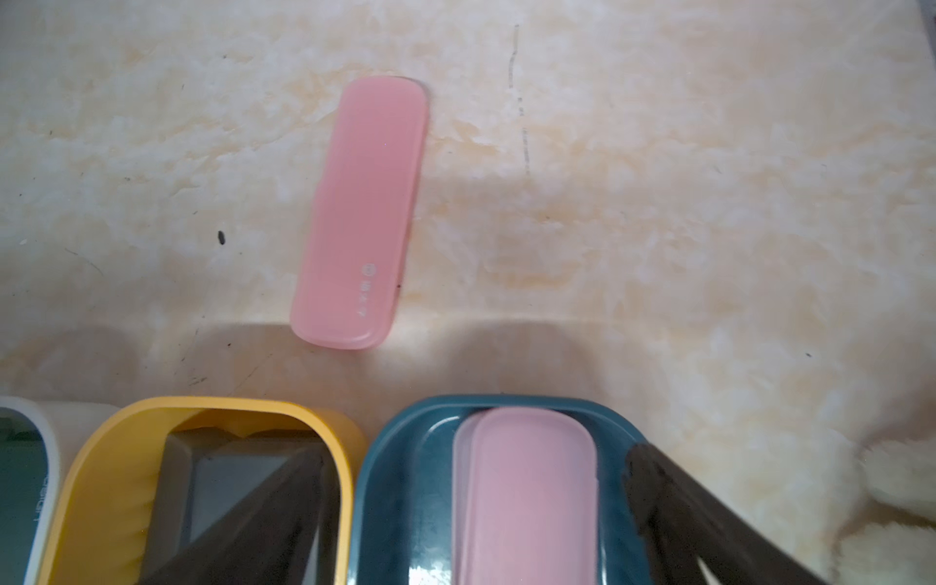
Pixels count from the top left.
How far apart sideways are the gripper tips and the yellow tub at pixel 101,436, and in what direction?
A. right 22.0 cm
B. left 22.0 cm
B.
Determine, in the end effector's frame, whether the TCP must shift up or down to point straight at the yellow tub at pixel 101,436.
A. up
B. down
B.
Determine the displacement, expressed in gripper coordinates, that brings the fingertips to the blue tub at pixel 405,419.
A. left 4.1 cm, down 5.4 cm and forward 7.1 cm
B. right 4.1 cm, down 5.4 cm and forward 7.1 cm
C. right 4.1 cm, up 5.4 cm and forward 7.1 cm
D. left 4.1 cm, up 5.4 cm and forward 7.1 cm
A.
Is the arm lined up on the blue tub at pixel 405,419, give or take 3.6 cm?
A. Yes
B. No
B.
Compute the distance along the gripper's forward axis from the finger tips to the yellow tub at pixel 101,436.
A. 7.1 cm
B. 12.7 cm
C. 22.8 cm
A.
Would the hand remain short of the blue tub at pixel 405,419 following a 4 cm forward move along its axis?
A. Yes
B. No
A.
